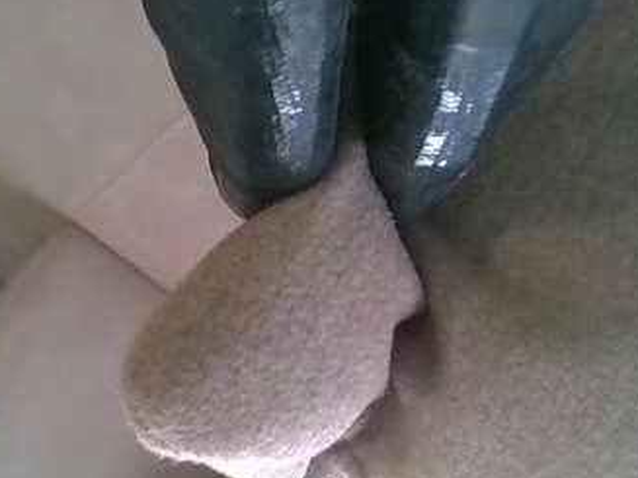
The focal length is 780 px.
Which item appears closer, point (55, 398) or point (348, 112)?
point (348, 112)

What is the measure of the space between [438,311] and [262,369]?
3.5 cm

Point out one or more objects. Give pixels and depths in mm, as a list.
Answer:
- pillow (279, 348): 76 mm

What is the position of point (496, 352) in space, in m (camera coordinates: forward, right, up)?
(0.101, 0.023, -0.014)

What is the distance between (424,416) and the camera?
0.344ft

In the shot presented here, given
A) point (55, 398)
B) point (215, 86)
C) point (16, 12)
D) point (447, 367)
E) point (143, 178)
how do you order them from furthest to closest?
point (55, 398), point (143, 178), point (16, 12), point (447, 367), point (215, 86)

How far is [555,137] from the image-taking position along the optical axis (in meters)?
0.099

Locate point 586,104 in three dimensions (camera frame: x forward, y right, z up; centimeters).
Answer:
(9.8, 3.2, 1.6)

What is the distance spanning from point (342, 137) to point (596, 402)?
0.049 m

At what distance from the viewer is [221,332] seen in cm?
7.2

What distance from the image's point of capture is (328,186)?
81 millimetres

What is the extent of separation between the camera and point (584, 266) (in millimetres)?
99

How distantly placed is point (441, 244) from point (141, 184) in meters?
0.640

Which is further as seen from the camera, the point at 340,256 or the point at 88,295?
the point at 88,295

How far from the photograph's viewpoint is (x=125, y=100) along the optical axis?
1.994ft

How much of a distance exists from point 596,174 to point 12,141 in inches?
30.50

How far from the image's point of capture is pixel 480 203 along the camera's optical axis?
0.326 feet

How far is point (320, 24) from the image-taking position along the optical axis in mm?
62
